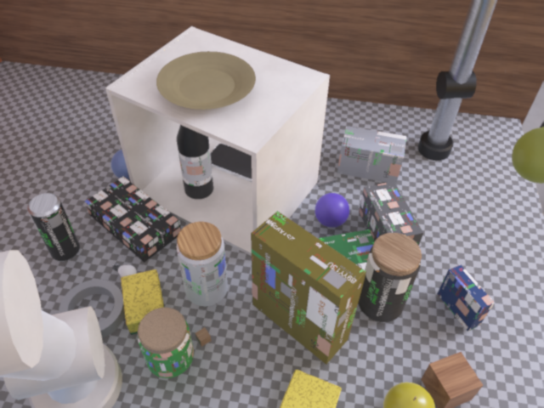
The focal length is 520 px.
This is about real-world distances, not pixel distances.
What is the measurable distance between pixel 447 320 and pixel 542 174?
299mm

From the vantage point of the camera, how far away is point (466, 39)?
3.085ft

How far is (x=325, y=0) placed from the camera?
110.5cm

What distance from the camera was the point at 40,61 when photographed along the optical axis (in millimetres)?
1354

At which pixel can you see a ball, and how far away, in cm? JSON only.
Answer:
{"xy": [331, 210], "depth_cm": 96.4}

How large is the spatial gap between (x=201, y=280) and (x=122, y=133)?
31.2 cm

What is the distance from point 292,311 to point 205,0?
0.735 meters

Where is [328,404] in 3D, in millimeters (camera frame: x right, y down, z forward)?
(82, 291, 753)

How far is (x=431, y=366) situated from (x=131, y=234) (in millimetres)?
553

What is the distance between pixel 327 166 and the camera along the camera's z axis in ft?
3.695

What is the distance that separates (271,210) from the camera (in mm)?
917

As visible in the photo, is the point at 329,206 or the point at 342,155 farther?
the point at 342,155

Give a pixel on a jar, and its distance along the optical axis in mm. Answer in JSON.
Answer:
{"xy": [202, 263], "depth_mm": 793}

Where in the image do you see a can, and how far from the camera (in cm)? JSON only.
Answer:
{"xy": [53, 226], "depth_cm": 87.5}

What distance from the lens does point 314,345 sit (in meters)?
0.814

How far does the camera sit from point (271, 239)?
73.7 centimetres

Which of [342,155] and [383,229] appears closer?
[383,229]

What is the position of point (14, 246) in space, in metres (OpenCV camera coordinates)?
(-0.482, 0.079, 0.970)

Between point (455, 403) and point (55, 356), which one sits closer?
point (55, 356)

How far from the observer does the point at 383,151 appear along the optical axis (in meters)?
1.041
